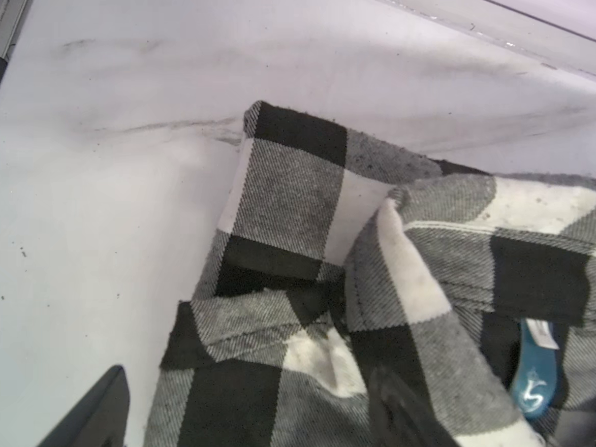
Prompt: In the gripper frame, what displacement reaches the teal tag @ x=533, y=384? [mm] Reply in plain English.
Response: In the end effector's own frame, reaching the teal tag @ x=533, y=384 takes a move of 99mm to the right, 22mm down and 17mm forward.

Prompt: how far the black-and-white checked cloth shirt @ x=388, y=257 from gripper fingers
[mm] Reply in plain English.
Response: The separation between the fingertips and the black-and-white checked cloth shirt @ x=388, y=257 measures 56mm.

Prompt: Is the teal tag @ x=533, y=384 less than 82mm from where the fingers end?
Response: Nope

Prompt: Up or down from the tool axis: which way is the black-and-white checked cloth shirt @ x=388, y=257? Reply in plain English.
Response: For pointing at the black-and-white checked cloth shirt @ x=388, y=257, the required vertical shift in the gripper frame is up.

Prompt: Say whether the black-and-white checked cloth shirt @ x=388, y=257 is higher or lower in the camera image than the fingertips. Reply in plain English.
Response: In the camera image, the black-and-white checked cloth shirt @ x=388, y=257 appears higher than the fingertips.

